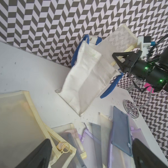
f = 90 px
the pencil pouch located at [116, 42] left/right of gripper ... Right
fingertip-to-canvas bag located at [84, 81] lateral offset ... 0.004 meters left
forward fingertip travel left to the pencil pouch located at [116, 42] ... 0.393 meters
the pencil pouch located at [116, 42] vertical alignment error from the gripper axis, hand camera ... 0.072 meters up
